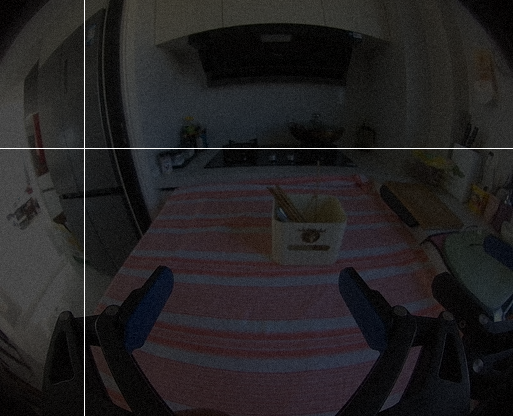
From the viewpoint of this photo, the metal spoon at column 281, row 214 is 482 mm away.
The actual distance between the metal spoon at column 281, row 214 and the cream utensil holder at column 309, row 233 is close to 105 mm.
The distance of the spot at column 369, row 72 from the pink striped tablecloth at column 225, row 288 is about 1457 mm.
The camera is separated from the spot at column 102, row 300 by 351 mm.
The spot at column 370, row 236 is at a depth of 505 mm.
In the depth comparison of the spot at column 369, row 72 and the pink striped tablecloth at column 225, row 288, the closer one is the pink striped tablecloth at column 225, row 288.
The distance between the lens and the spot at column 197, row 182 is 855 mm.
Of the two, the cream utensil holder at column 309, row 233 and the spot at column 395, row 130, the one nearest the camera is the cream utensil holder at column 309, row 233.
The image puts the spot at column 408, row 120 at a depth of 680 mm.
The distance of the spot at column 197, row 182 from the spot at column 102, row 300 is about 629 mm.
